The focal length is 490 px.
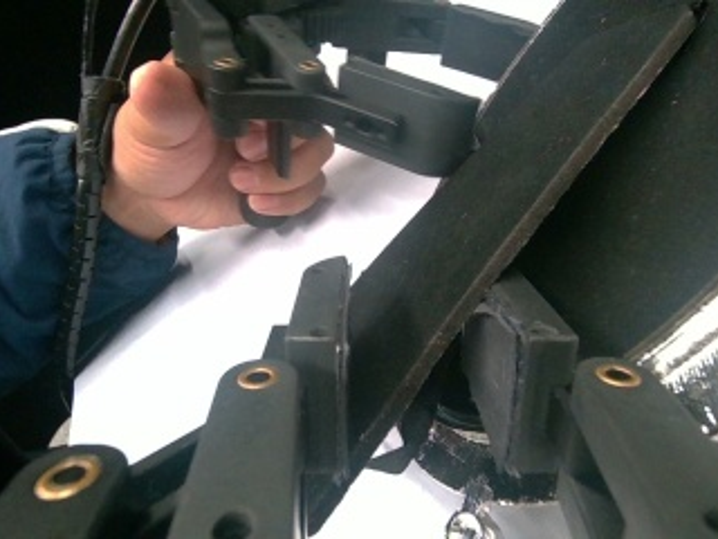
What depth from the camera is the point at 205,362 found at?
21.9cm

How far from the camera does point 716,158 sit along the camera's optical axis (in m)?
0.08

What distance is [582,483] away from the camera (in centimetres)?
6.4

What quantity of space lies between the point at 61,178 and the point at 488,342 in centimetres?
24.9

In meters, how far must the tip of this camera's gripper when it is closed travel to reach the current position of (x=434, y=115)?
0.05

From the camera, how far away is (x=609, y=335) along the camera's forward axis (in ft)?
0.26

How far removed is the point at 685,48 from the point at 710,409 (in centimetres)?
6.5

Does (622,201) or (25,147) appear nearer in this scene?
(622,201)

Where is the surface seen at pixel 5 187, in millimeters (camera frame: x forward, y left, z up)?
(251, 181, 42)

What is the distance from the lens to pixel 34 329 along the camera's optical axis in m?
0.27

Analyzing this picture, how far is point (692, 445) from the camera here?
52 millimetres

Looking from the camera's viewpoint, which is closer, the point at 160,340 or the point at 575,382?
the point at 575,382

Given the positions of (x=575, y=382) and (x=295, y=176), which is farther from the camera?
(x=295, y=176)

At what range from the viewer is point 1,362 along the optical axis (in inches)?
10.66

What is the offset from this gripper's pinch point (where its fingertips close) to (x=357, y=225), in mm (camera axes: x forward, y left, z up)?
(110, 11, 26)

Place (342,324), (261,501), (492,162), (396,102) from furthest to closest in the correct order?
1. (396,102)
2. (492,162)
3. (342,324)
4. (261,501)

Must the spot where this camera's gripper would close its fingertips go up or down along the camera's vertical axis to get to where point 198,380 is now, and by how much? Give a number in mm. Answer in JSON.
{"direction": "down", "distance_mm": 42}

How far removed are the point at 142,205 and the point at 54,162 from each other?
0.175 feet

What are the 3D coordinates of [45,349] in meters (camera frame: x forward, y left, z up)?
(0.281, 0.180, -0.046)

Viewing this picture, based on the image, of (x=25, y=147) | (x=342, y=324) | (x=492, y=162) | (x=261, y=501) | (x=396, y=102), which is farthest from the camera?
(x=25, y=147)

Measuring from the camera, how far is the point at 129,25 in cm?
17.8

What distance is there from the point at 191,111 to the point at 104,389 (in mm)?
156

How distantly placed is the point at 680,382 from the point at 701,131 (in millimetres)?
42

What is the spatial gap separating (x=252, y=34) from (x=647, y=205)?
12.3 cm

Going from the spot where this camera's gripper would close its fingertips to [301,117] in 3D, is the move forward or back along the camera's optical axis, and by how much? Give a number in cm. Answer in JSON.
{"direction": "forward", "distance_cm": 2.7}

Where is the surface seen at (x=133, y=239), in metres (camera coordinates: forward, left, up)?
(0.263, 0.121, 0.016)

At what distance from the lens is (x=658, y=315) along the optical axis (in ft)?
0.24
